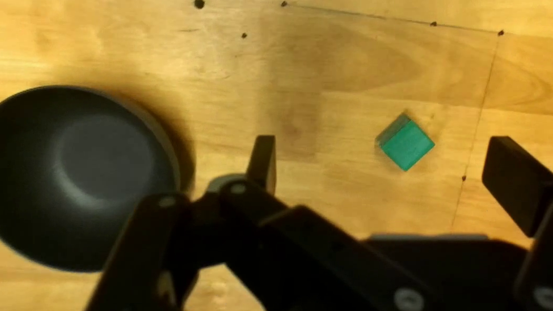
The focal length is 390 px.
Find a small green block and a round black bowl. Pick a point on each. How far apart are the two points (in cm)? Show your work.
Small green block: pixel (406, 144), depth ≈ 34.8 cm
Round black bowl: pixel (105, 156), depth ≈ 37.7 cm
Gap across the image ≈ 28.6 cm
Depth gap = 37.7 - 34.8 = 2.9 cm
Total distance = √(gap across the image² + depth gap²) = √(28.6² + 2.9²) = 28.7 cm
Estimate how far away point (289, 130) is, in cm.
37.4
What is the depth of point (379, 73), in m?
0.363
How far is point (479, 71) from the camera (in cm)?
36.5
